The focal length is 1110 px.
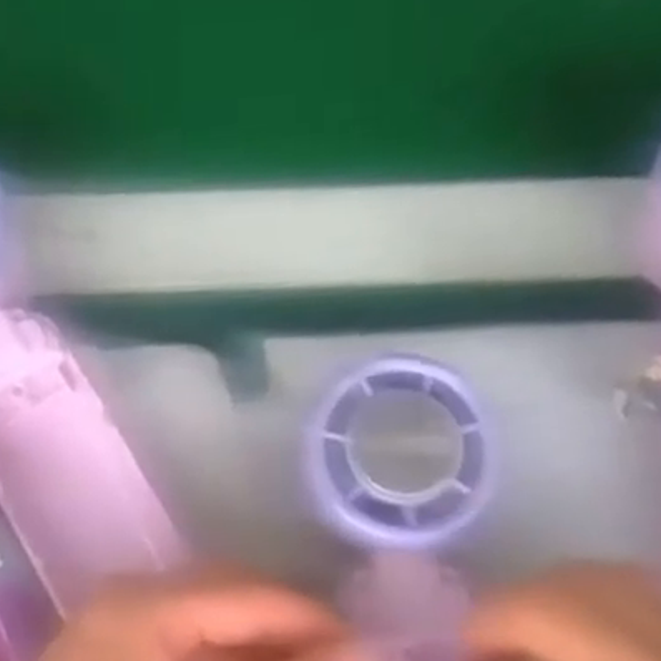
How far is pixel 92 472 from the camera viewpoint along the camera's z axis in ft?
1.147

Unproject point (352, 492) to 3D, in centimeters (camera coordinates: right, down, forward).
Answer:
(0.6, 4.6, 31.5)

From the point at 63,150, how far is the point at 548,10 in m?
0.283

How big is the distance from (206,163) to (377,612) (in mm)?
372

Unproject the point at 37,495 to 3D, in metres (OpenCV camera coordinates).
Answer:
(-0.094, 0.053, 0.348)

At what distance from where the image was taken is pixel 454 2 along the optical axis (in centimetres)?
58.1

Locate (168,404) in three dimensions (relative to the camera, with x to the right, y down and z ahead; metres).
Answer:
(-0.055, 0.025, 0.373)

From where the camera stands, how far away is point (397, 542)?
0.315 meters

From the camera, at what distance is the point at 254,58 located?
62.7 cm

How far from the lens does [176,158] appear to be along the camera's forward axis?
64.7 centimetres

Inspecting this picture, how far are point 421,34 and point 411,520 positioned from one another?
13.66 inches

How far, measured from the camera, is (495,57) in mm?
573

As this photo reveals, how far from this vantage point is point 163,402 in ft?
1.224

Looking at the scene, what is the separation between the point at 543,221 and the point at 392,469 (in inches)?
5.24

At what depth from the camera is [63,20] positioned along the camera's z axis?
630mm

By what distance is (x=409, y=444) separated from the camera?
0.321 m
